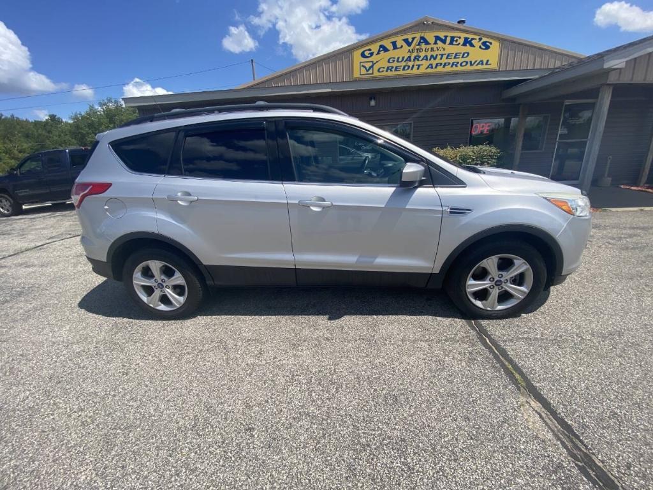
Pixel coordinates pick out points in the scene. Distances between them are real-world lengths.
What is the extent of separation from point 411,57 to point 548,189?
33.0 ft

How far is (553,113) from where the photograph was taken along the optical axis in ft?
31.3

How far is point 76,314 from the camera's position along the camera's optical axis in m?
3.23

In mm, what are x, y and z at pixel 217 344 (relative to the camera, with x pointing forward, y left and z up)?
(2590, 928, -842)

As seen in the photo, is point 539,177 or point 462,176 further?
point 539,177

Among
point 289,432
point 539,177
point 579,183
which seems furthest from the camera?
point 579,183

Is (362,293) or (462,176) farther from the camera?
(362,293)

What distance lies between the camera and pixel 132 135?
109 inches

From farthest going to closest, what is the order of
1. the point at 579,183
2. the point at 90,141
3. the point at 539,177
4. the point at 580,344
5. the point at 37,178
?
1. the point at 90,141
2. the point at 37,178
3. the point at 579,183
4. the point at 539,177
5. the point at 580,344

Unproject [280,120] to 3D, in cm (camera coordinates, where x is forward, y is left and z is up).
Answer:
(261, 39, 106)

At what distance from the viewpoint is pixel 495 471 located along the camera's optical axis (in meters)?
1.51

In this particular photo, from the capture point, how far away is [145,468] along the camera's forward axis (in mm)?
1598

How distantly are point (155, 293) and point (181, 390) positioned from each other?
45.8 inches

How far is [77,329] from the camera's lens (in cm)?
294

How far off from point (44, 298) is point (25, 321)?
531 mm

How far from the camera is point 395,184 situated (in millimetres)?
2533

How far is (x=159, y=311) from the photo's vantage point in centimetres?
296

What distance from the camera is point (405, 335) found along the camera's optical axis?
2586mm

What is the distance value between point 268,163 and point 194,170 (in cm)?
67

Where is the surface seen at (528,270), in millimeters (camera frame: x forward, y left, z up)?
(2631, -1740, -223)

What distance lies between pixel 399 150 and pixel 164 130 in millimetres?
2064

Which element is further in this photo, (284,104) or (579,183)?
(579,183)

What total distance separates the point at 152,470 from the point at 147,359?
1.04 m
